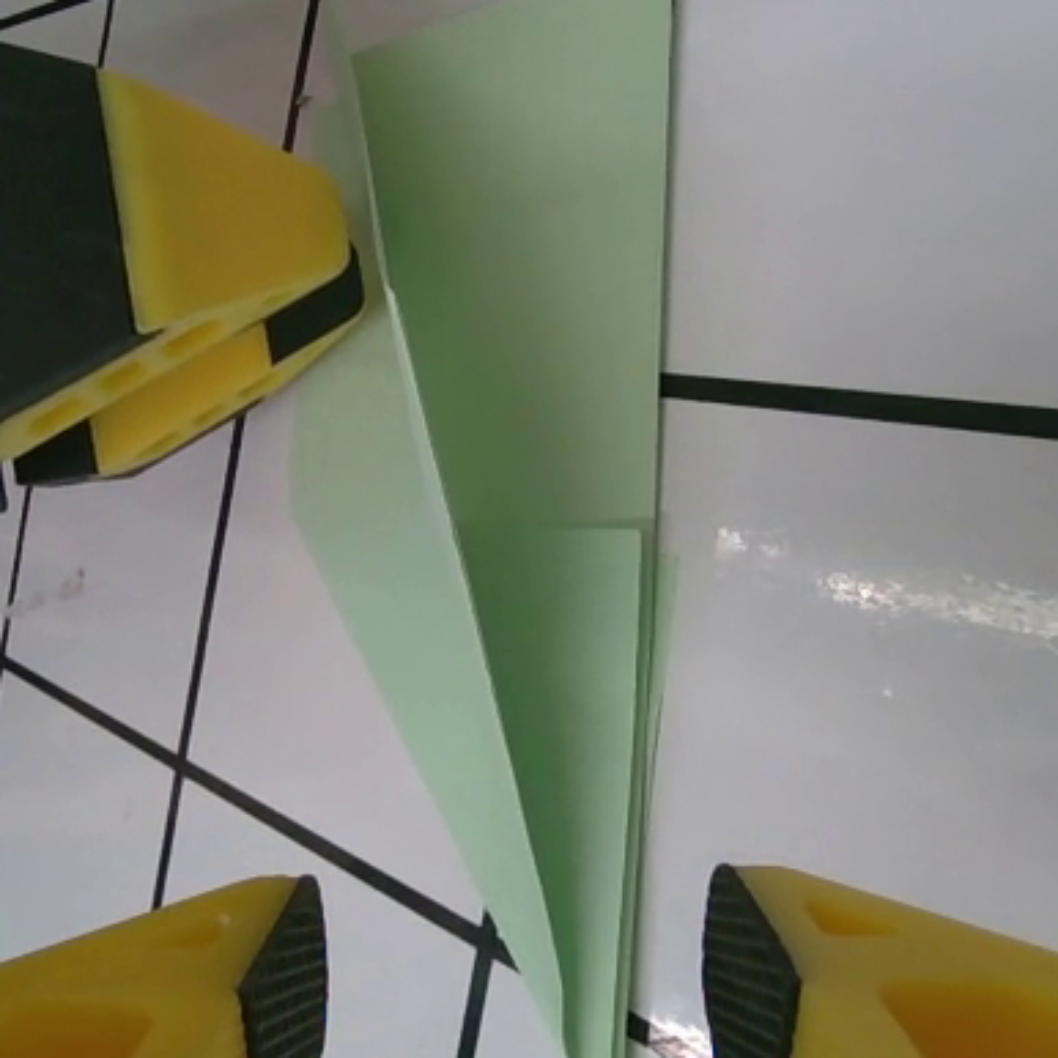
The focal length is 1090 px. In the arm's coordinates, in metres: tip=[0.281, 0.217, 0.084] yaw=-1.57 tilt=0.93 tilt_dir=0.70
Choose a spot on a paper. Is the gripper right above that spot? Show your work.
Paper: at (478, 434)
Going straight down, the gripper lands at: (868, 852)
Error right in the picture ~ -0.067 m
Error up in the picture ~ 0.073 m
Picture right, in the arm's axes = (cos(yaw), sin(yaw)) = (cos(-1.57), sin(-1.57)) = (0.001, -1.000)
Picture up, in the arm's axes = (-sin(yaw), cos(yaw)) = (1.000, 0.001)
Move = error right * picture right + error up * picture up = -0.067 * (0.001, -1.000) + 0.073 * (1.000, 0.001) = (0.073, 0.067) m
Target = tip + move = (0.281, 0.217) + (0.073, 0.067) = (0.354, 0.284) m
Distance to move = sqrt(0.073**2 + 0.067**2) = 0.099 m
Lined up (within 0.02 m)? 0.099 >= 0.02, so no
